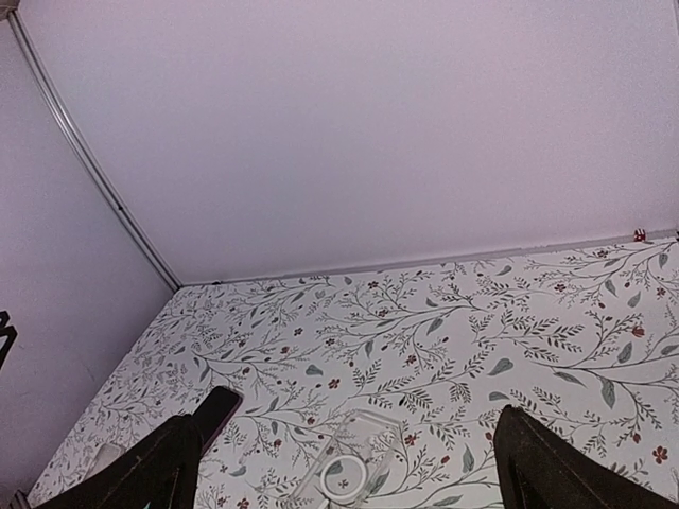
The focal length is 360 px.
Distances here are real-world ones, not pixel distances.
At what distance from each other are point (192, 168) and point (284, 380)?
1.481 feet

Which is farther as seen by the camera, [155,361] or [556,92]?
[155,361]

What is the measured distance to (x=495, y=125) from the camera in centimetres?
43.1

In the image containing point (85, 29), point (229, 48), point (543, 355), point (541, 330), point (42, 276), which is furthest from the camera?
point (42, 276)

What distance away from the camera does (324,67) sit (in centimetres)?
46.4

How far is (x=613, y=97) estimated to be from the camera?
0.339m

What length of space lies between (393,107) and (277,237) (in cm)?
35.3

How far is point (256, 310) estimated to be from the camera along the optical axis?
685 mm

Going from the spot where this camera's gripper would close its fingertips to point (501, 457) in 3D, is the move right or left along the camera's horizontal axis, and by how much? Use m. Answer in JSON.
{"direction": "right", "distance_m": 0.046}

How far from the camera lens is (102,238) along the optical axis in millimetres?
809

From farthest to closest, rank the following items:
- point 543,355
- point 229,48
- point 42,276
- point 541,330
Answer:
point 42,276 > point 229,48 > point 541,330 > point 543,355

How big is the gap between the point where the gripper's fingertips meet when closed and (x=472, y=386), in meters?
0.329

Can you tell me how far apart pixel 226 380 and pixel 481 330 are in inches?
15.84

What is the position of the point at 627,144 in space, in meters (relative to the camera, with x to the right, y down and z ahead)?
(0.386, -0.146, 0.366)

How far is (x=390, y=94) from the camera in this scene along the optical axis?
45.9cm

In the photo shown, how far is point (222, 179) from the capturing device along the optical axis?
665mm

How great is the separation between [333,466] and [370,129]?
444 millimetres

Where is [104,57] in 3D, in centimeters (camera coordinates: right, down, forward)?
(-49.1, -40.5, 56.4)

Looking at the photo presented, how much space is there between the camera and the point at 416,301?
0.523m

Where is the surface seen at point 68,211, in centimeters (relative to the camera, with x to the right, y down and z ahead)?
(-68.5, -10.4, 72.7)

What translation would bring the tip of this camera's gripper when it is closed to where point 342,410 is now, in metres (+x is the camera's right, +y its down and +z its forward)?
(0.000, 0.143, 0.327)

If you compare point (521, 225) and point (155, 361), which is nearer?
point (521, 225)

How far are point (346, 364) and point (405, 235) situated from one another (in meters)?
0.237

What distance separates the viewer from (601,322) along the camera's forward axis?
13.64 inches

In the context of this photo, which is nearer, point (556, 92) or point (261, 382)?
point (556, 92)

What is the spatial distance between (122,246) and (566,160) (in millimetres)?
1012

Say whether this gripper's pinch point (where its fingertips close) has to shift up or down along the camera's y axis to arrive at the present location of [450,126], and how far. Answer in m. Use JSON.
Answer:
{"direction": "up", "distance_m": 0.224}
